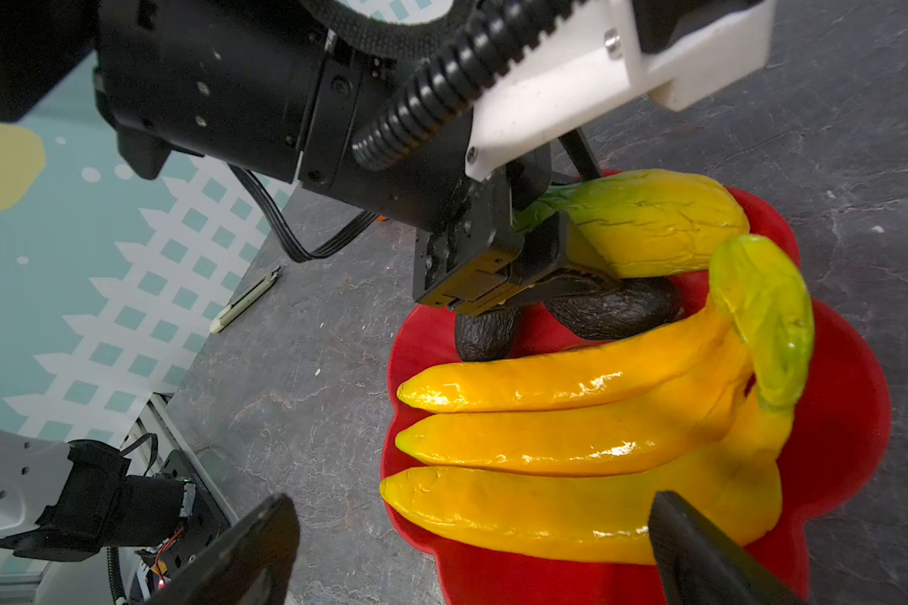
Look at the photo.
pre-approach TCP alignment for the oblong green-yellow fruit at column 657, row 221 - 9 cm right and 4 cm up
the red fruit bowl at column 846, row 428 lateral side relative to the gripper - right
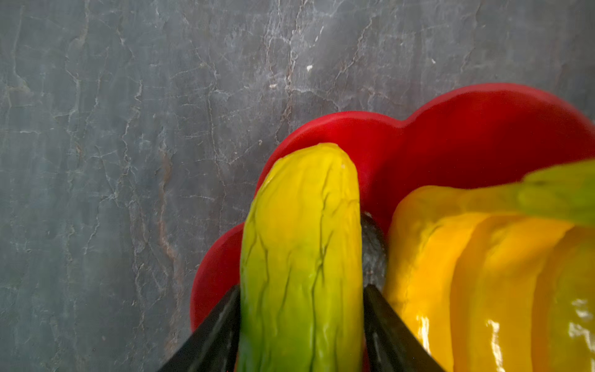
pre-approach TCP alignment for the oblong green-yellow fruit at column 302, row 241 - 0 cm right and 4 cm up
